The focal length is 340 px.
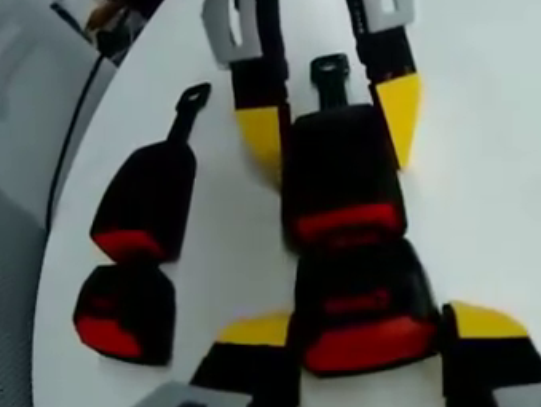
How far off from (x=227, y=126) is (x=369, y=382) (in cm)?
18.0

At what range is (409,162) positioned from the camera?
164mm

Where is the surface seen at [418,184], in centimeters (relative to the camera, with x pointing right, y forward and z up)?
(7.3, 15.5, 0.9)

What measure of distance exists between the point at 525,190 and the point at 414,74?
0.08 metres

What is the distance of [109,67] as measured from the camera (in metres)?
0.38

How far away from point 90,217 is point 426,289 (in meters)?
0.23

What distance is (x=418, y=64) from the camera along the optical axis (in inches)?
8.09

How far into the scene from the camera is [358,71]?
22.0 centimetres

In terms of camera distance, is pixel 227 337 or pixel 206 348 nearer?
pixel 227 337

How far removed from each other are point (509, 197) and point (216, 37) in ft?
0.52

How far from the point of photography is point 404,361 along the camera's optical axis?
0.329ft

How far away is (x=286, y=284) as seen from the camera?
0.15 m

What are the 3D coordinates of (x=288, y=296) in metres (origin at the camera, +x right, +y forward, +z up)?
(0.006, 0.148, -0.041)

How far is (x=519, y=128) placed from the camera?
5.88 inches

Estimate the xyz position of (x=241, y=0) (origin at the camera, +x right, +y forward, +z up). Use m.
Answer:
(-0.017, 0.128, 0.086)

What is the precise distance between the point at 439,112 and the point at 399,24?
0.244ft

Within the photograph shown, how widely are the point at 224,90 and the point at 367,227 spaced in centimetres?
18.1

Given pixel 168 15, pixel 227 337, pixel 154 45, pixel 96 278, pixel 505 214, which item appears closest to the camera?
pixel 227 337

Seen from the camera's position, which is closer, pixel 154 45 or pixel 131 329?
pixel 131 329

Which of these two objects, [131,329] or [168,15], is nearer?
[131,329]

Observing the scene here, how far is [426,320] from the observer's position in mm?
96

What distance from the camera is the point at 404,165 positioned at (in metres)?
0.16

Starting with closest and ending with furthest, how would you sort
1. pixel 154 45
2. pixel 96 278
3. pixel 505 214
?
1. pixel 505 214
2. pixel 96 278
3. pixel 154 45
